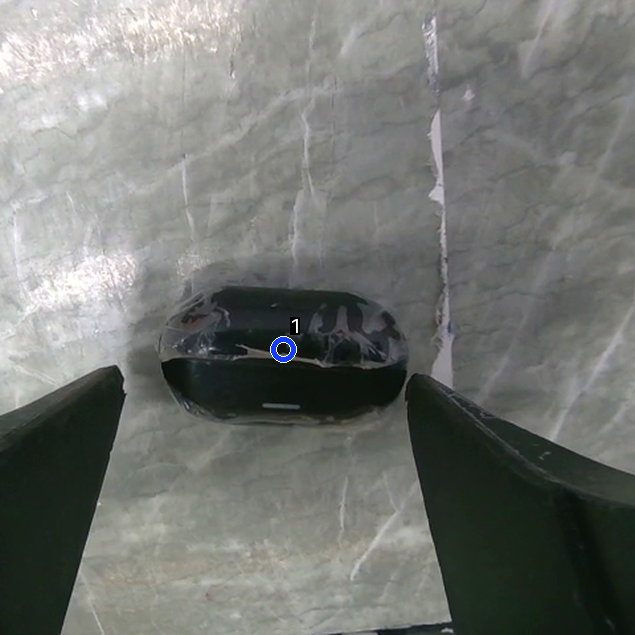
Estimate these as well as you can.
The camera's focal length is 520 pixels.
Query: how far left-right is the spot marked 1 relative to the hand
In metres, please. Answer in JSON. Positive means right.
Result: {"right_m": 0.006}
